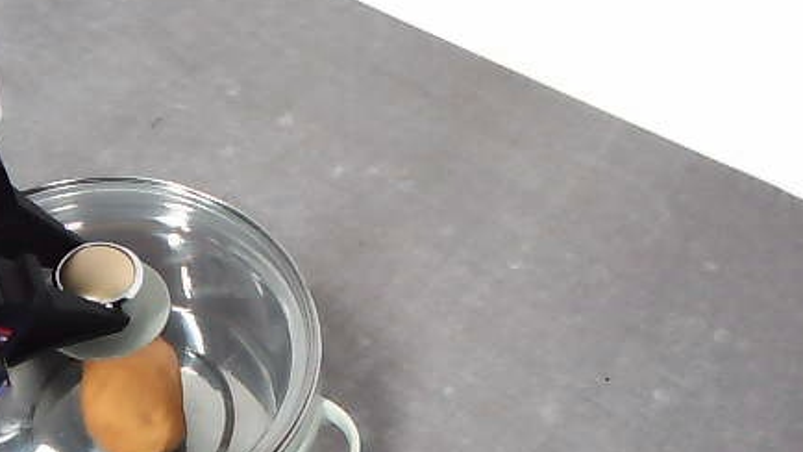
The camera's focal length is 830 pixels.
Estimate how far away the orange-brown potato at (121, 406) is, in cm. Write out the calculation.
Real size ≈ 6.0 cm
Edges: (82, 412), (183, 397)
Size in pixels = √((183 - 82)² + (412 - 397)²) = 102 px
Distance from the camera = focal length · real size / size in pixels = 830 · 6.0 / 102 = 48.8 cm
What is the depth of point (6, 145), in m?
0.75
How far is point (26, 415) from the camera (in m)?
0.55
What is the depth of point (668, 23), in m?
0.73
